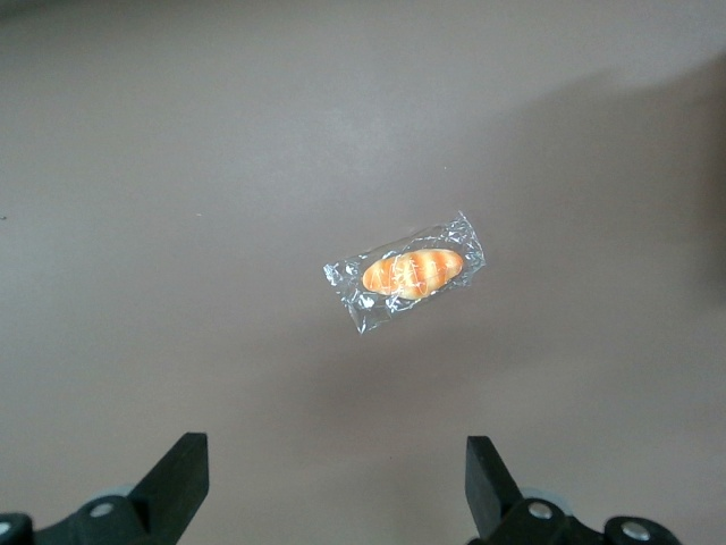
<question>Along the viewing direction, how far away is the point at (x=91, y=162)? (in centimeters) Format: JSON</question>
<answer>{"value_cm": 57.5}</answer>
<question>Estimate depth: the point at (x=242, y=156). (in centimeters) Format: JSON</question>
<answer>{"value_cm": 57.4}</answer>
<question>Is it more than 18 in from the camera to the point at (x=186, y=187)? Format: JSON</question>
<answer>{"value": true}</answer>
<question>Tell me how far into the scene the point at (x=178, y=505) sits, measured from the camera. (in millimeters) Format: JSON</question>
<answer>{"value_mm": 127}</answer>
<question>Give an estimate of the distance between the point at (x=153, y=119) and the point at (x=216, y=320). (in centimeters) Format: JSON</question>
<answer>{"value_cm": 27.5}</answer>
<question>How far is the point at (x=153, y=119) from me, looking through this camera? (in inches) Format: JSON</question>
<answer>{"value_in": 22.3}</answer>
